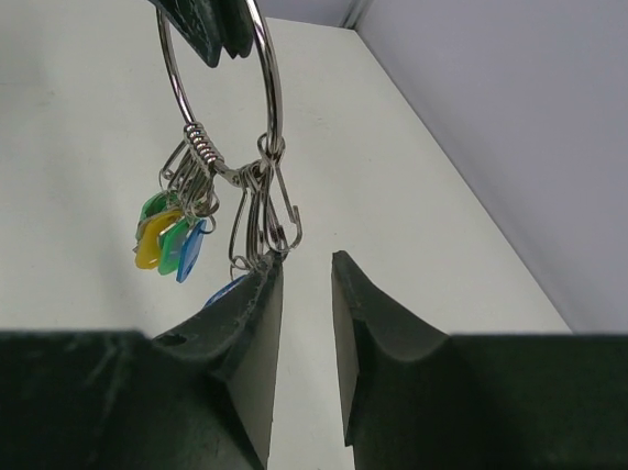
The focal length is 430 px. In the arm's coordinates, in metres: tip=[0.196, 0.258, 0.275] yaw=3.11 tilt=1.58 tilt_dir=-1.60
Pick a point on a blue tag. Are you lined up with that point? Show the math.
Blue tag: pixel (186, 250)
Spot straight below the gripper: (178, 429)
Offset right in the picture ≈ -0.037 m
Offset up in the picture ≈ 0.033 m
Picture right, in the arm's axes = (cos(yaw), sin(yaw)) = (cos(3.11), sin(3.11)) = (-1.000, 0.032)
Picture up, in the arm's axes = (-sin(yaw), cos(yaw)) = (-0.032, -1.000)
Move = offset right × picture right + offset up × picture up = -0.037 × (-1.000, 0.032) + 0.033 × (-0.032, -1.000) = (0.036, -0.034) m
New position = tip + move = (0.196, 0.258) + (0.036, -0.034) = (0.232, 0.224) m
Length of the move = √(0.036² + (-0.034)²) = 0.050 m
Lined up (within 0.02 m)? 0.050 ≥ 0.02, so no
